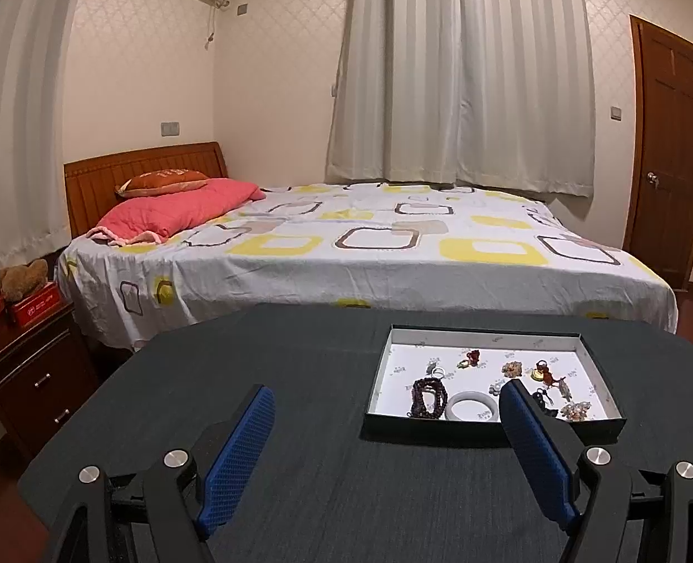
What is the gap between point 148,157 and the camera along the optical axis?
157.1 cm

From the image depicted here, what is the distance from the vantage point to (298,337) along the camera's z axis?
61.2 cm

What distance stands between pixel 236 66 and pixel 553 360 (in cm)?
252.0

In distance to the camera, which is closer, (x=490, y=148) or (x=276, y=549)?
(x=276, y=549)

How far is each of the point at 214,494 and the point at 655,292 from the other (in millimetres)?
933

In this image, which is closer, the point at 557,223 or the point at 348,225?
the point at 348,225

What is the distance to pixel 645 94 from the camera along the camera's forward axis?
4.405 feet

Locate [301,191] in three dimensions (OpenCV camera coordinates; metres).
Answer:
(-0.269, -0.523, 1.938)

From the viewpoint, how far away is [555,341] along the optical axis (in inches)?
18.89

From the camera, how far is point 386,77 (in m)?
1.774

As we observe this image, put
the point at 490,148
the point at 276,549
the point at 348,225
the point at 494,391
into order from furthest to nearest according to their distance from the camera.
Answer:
the point at 490,148
the point at 348,225
the point at 494,391
the point at 276,549

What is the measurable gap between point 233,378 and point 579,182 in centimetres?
215.2

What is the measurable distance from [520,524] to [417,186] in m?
1.928

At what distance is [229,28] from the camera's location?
73.84 inches

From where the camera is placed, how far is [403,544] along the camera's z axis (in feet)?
0.778

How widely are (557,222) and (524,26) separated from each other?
1.275 metres

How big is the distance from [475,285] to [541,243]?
32.9 cm

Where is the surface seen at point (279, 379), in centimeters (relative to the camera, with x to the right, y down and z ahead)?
(-10.3, 14.5, 49.2)

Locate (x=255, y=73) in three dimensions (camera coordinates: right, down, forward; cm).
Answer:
(-66.8, -142.9, 198.6)

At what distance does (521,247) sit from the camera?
2.598 ft

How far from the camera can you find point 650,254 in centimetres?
172.0

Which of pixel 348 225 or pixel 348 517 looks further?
pixel 348 225

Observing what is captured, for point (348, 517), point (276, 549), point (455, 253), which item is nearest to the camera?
point (276, 549)
